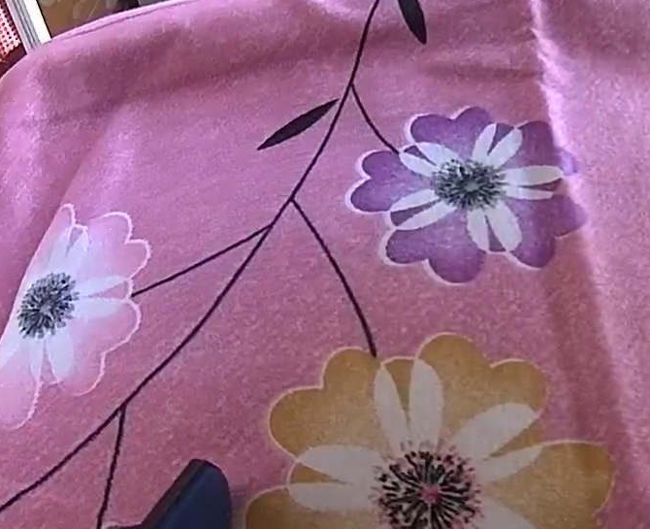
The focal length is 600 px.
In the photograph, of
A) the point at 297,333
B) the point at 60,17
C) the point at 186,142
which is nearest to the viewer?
the point at 297,333

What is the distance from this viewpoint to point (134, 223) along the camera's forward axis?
0.179 metres

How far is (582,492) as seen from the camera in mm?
103

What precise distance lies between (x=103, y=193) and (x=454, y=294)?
0.400 ft

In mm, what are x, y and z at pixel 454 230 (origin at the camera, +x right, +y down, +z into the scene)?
(33, -9, 153)

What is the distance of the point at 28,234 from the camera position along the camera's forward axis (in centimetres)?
19.5

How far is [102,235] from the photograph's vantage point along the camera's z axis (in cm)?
17.9

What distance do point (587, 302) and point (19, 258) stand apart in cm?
18.0

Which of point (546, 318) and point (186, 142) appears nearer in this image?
point (546, 318)

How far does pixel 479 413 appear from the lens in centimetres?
11.9

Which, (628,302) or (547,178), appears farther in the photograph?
(547,178)

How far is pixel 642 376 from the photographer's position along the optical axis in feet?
0.377

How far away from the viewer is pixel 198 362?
0.142m

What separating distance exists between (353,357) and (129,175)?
0.353 feet

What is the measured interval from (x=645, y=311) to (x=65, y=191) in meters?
0.188

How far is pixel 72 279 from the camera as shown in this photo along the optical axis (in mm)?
171

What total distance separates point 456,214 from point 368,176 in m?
0.030

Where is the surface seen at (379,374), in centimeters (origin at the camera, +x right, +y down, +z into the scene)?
(1.2, 2.4, 13.1)

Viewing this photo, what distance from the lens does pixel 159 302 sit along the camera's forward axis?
0.157 metres

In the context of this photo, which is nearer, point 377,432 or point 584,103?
point 377,432

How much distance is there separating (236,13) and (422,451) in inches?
6.61

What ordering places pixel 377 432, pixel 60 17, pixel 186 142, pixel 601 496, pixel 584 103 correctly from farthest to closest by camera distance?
pixel 60 17 → pixel 186 142 → pixel 584 103 → pixel 377 432 → pixel 601 496

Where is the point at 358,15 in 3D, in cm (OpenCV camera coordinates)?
(0.8, -8.7, 19.7)
